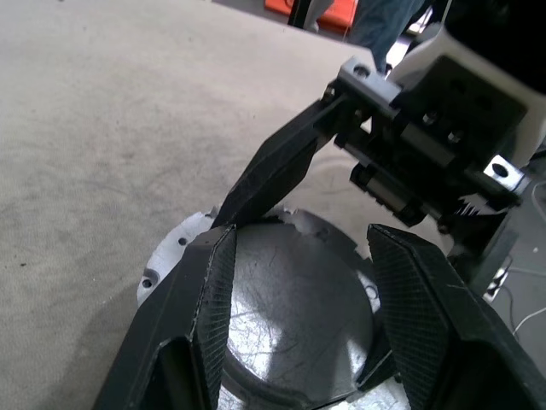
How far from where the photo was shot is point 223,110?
24.8 cm

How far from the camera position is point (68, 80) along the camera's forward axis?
0.221 metres

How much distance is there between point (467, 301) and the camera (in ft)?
0.207

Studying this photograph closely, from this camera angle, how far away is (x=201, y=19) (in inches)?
14.92

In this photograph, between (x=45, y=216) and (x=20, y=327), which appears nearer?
(x=20, y=327)

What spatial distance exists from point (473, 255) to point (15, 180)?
7.64 inches

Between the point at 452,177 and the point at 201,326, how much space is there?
99 millimetres

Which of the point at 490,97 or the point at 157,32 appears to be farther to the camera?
the point at 157,32

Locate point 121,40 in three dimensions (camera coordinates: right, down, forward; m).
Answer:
(-0.132, -0.146, 0.284)

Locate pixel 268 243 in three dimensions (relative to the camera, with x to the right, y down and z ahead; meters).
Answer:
(-0.002, 0.013, 0.121)

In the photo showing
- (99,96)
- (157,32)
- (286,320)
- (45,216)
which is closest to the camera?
(286,320)

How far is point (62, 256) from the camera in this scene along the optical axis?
0.436 ft

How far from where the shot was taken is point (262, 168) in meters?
0.119

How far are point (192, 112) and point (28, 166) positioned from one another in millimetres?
107

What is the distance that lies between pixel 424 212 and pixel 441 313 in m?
0.086

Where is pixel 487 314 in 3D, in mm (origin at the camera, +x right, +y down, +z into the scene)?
(40, 20, 61)

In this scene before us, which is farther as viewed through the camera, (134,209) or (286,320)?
(134,209)

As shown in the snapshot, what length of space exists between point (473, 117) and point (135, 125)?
0.596 feet

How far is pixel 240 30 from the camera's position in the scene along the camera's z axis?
38.7 cm

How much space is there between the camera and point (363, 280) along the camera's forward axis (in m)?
0.124

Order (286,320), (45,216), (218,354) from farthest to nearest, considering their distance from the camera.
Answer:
(45,216) > (286,320) > (218,354)

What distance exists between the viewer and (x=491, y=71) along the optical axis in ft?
0.340

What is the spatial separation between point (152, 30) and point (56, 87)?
0.466 feet
